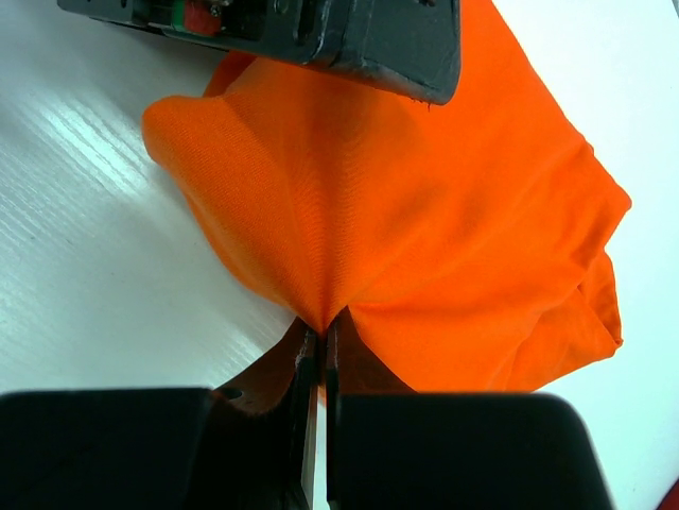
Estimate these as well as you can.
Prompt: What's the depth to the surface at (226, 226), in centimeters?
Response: about 13.5 cm

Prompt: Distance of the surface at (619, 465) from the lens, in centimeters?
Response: about 33.7 cm

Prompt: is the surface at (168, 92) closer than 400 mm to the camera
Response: yes

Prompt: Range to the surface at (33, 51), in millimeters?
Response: about 147 mm

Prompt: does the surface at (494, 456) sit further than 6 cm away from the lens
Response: no

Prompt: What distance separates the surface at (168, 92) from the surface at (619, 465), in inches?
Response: about 16.3 in

